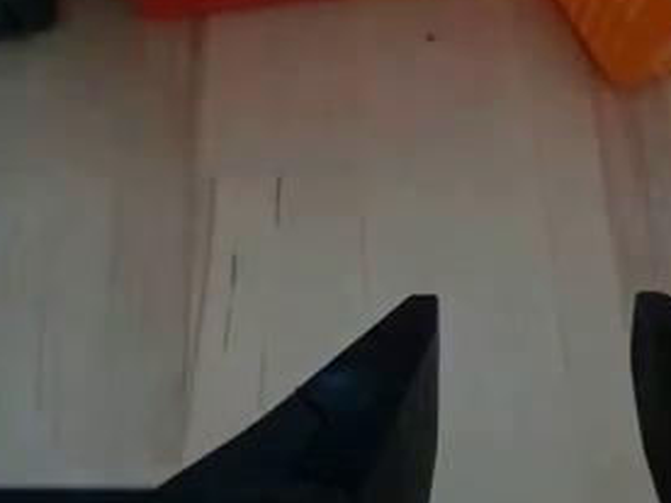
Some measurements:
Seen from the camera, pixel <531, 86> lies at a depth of 229mm.
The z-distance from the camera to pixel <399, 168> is 216mm.
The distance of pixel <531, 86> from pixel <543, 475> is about 112mm.
